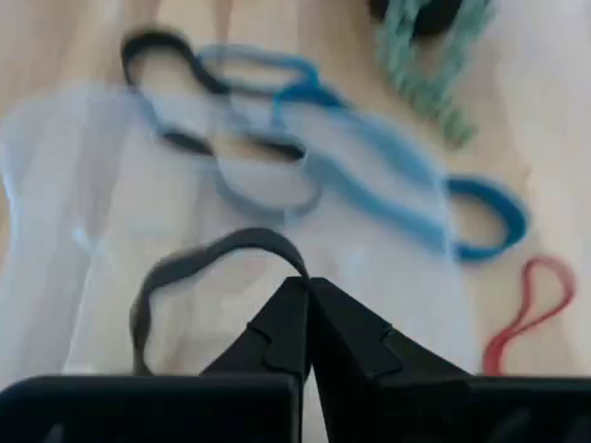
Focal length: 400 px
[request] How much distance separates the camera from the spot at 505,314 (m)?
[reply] Its depth is about 0.209m.
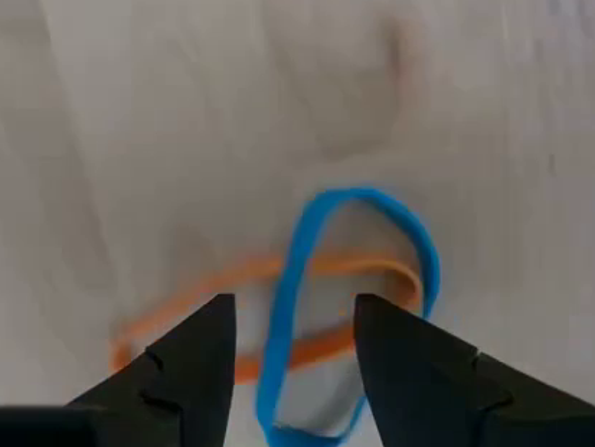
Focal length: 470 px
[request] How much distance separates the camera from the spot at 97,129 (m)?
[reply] Its depth is about 0.106m.
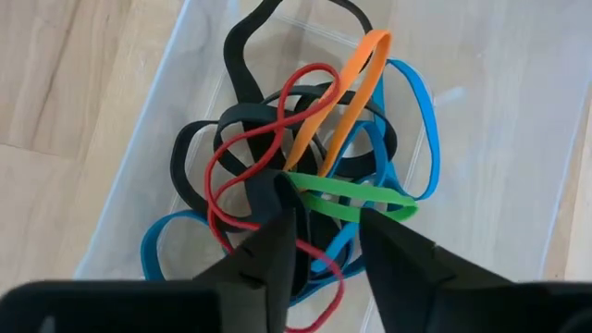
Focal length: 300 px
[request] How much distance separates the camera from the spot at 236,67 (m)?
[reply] Its depth is about 0.153m.
